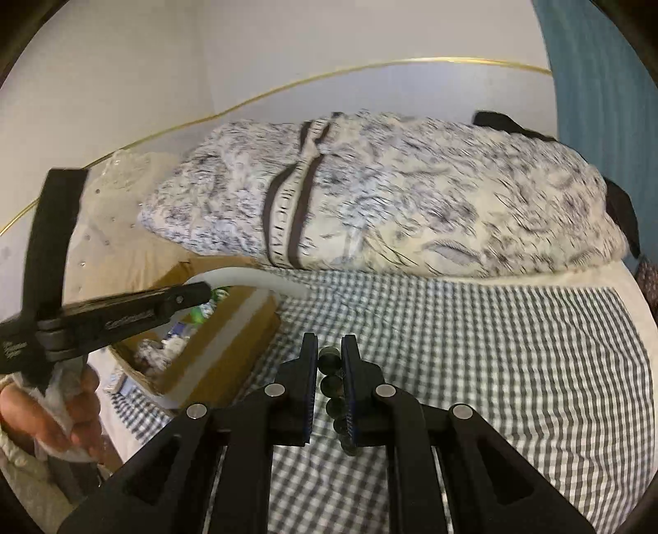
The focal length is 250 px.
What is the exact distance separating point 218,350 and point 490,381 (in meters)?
0.388

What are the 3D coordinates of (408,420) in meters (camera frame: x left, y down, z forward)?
(-0.022, 0.040, 0.060)

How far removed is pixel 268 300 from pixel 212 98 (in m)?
1.792

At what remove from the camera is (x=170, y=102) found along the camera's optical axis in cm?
111.5

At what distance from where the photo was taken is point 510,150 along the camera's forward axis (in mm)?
496

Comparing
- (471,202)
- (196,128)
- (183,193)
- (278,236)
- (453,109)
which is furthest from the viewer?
(196,128)

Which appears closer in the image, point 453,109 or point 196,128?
point 453,109

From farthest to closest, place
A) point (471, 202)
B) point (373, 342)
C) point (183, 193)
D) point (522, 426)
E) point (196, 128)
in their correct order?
point (196, 128) → point (183, 193) → point (471, 202) → point (373, 342) → point (522, 426)

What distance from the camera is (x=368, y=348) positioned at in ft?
1.311

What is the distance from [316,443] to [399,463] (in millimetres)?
291

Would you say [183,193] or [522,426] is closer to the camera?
[522,426]

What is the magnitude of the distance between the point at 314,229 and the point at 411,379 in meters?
0.383

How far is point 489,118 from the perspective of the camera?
71.7cm

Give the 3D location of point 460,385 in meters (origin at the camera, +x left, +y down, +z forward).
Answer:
(-0.184, 0.154, 0.298)

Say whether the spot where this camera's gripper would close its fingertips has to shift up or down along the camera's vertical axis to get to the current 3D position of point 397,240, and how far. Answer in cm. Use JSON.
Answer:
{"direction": "up", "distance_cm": 10.8}

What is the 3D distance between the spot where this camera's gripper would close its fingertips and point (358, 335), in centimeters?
30.9

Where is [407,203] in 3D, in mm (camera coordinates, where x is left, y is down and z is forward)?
(-165, -154, 502)

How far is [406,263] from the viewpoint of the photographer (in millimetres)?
493

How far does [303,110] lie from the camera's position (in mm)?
1192

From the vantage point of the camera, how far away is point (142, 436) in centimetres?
28.4

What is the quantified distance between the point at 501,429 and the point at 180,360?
16.26 inches

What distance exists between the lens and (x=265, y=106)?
4.162ft

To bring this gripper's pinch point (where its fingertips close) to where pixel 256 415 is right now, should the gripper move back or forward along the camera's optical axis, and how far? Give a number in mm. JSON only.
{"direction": "back", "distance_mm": 66}

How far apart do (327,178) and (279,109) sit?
100.6 cm

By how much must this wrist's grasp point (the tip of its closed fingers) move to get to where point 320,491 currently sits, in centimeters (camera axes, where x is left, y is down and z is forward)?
(1.1, 21.8, 9.1)

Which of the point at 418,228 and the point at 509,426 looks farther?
the point at 418,228

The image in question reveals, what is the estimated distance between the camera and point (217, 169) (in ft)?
2.730
